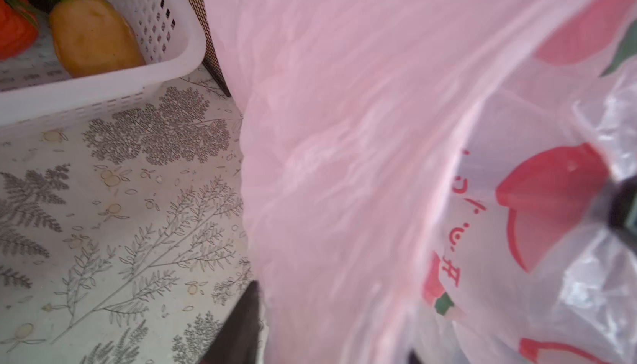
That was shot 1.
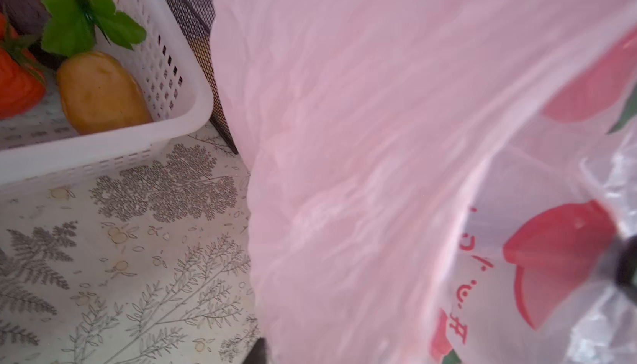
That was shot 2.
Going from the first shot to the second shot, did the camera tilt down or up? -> up
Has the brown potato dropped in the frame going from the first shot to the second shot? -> yes
